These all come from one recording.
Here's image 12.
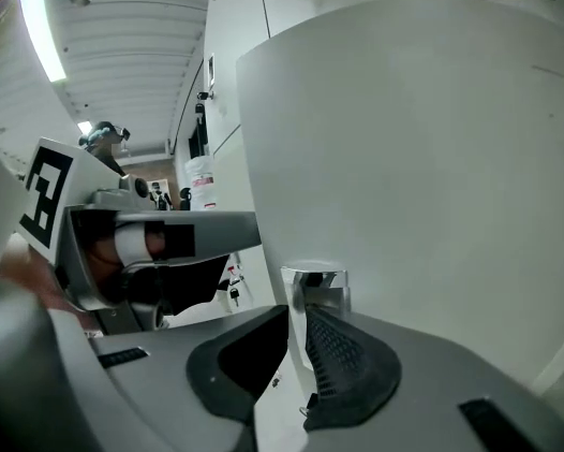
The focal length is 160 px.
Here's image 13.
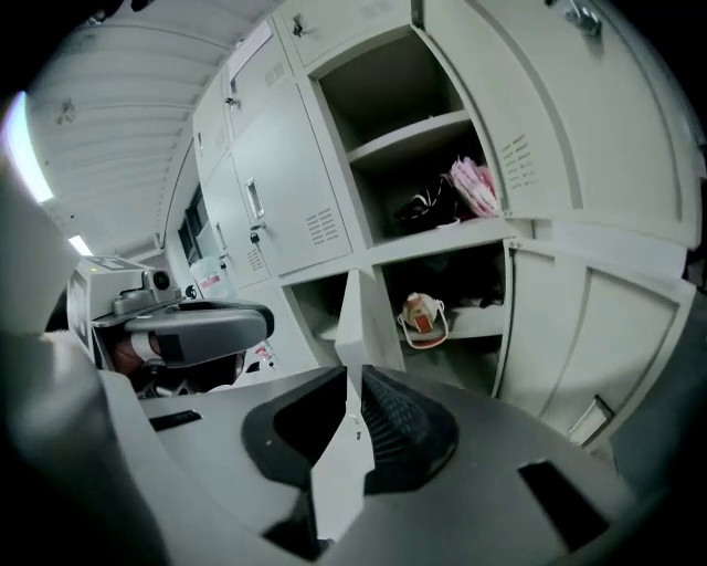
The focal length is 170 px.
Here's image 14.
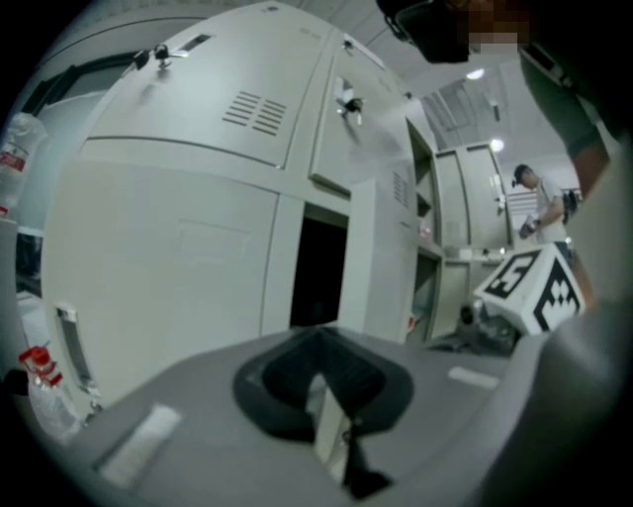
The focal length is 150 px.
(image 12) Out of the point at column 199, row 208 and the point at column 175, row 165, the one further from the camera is the point at column 175, row 165.
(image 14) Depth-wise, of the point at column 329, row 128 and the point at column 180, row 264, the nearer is the point at column 180, row 264.
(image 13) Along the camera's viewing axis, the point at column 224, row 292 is 1.5 meters out.
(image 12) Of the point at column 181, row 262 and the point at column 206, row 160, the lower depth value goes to the point at column 181, row 262.
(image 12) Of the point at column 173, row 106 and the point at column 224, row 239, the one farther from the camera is the point at column 173, row 106.
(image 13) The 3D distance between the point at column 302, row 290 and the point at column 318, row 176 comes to 0.3 meters.
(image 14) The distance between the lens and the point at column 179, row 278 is 0.1 meters.
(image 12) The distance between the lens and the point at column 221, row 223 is 0.1 meters.
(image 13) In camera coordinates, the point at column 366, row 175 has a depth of 0.4 meters.
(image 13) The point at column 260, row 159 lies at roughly 0.3 meters from the camera.
